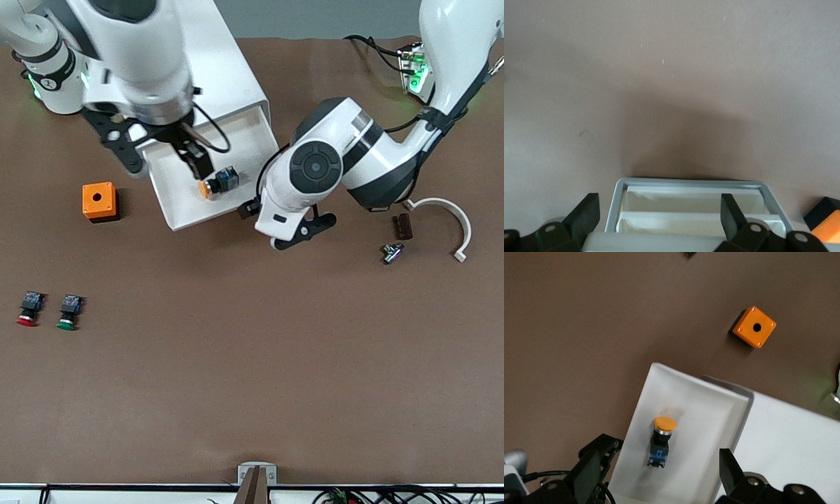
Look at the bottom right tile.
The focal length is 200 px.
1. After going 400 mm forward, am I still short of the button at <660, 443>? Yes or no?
No.
